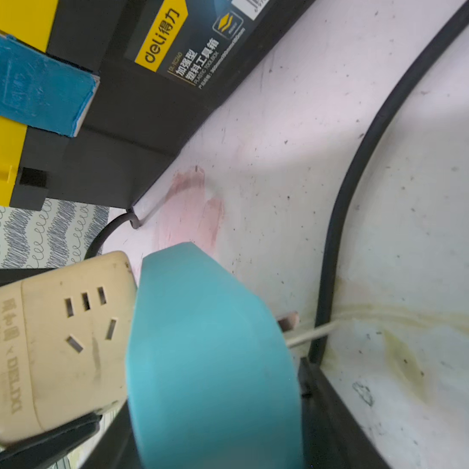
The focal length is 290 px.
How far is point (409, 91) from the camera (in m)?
0.130
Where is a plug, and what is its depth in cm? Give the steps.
Position in the image: (58, 317)
Opposite edges: (37, 274), (81, 415)
Size in the image = sqrt((81 - 37)**2 + (415 - 274)**2) = 148 px
Actual size ~ 5.5 cm
Distance = focal length * actual size / size in the image = 290 * 5.5 / 148 = 10.8 cm
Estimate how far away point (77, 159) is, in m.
0.273
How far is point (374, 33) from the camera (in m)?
0.152
